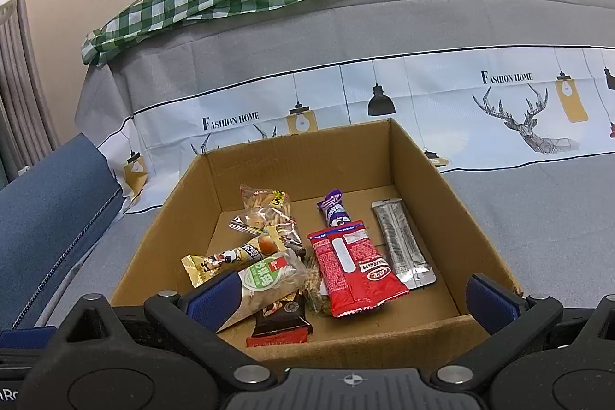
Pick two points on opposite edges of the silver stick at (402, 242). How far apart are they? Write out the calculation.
Physical size ≈ 3.2 cm
Opposite edges: (387, 250), (414, 237)
Apparent size = √((414 − 387)² + (250 − 237)²) = 30 px
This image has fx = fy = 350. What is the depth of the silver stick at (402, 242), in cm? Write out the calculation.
Depth = focal length × physical size / apparent size = 350 × 3.2 / 30 = 37.3 cm
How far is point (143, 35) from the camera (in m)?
0.599
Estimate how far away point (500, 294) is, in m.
0.101
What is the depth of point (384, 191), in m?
0.493
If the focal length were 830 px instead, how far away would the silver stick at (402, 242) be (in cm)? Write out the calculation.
Depth = focal length × physical size / apparent size = 830 × 3.2 / 30 = 88.5 cm
